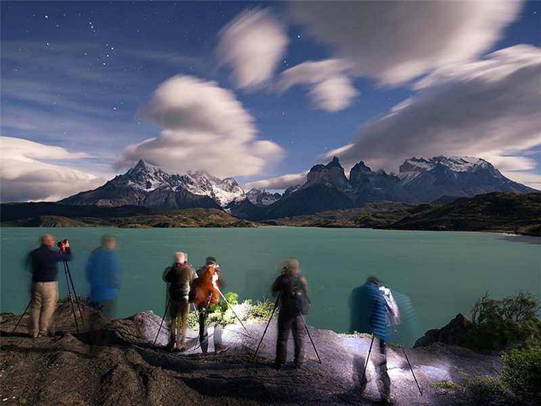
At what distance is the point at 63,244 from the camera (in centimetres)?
836

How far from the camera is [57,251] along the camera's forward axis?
818 centimetres

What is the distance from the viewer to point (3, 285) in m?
33.1

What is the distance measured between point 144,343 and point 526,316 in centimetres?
1490

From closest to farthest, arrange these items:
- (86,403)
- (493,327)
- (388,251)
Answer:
1. (86,403)
2. (493,327)
3. (388,251)

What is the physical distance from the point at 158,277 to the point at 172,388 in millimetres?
38272

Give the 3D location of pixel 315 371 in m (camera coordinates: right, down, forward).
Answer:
(1.17, 4.39, 7.14)

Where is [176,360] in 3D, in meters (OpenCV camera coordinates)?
(-2.54, 4.26, 7.44)

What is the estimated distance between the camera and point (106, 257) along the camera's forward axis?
320 inches

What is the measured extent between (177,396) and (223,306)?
225 inches

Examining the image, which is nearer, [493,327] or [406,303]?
[406,303]

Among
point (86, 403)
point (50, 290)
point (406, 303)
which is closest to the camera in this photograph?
point (86, 403)

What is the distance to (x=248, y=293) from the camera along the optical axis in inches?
1103

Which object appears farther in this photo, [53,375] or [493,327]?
[493,327]

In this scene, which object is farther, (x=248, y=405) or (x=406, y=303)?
(x=406, y=303)

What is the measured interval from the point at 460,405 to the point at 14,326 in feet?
45.0

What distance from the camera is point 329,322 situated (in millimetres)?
20746

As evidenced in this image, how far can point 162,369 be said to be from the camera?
271 inches

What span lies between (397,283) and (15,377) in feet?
135

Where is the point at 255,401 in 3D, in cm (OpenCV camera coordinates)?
(-31, 416, 575)

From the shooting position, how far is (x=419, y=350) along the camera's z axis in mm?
10210

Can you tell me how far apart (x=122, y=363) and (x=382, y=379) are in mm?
6211

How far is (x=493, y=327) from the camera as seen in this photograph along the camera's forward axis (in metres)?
10.4
